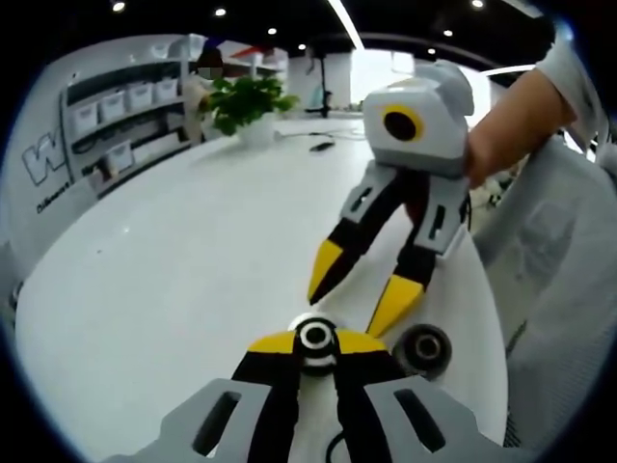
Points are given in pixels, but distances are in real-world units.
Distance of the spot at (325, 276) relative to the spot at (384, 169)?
9.9 cm.
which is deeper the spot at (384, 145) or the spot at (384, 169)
The spot at (384, 169).
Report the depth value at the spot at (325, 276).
14.7 cm.
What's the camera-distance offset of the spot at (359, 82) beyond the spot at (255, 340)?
333.7 cm.
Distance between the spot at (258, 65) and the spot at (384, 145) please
387.3 cm.
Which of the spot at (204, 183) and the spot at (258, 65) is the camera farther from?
The spot at (258, 65).
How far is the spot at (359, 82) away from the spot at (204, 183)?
462.5 cm.
